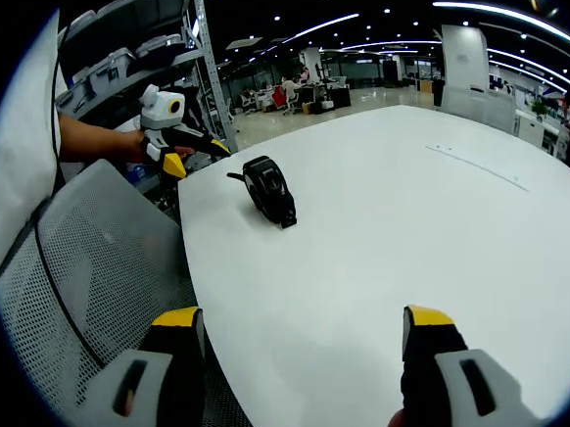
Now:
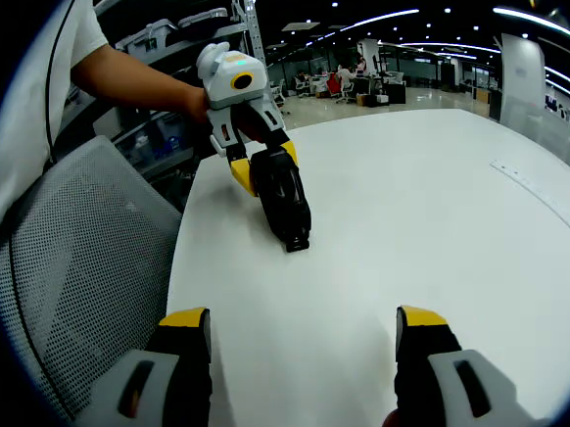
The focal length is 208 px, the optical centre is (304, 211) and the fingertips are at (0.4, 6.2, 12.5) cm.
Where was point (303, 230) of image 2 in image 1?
[290, 211]
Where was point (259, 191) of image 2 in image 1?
[253, 189]
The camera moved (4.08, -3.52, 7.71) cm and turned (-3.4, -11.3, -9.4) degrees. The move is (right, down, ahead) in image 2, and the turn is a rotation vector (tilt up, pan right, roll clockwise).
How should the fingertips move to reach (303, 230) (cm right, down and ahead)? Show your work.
Match in image 1: (290, 211)
Lens distortion: small
Without the rotation = (290, 211) rotated by (3.4, 11.3, 9.4) degrees = (332, 200)
Parallax in y = 200 - 230 = -30 px
Pixels from centre = 200 - 211 = -11 px
Depth = (focal length · move down - pixels from centre · move ahead) / parallax = (208 · (-3.52) - (-11) · 7.71) / (-30) = (-732.16 - (-84.81)) / (-30) = -647.35 / (-30) = 21.6 cm
Right of the camera = (x - centre x) · depth / focal length = (303 - 304) · 21.6 / 208 = -0.1 cm
Down from the camera = (y - centre y) · depth / focal length = (230 - 211) · 21.6 / 208 = 2.0 cm
Offset = (right, down, depth) - fingertips = (-0.1, 2.0, 21.6) - (0.4, 6.2, 12.5) = (-0.5, -4.2, 9.1) cm
Between the fingers? no
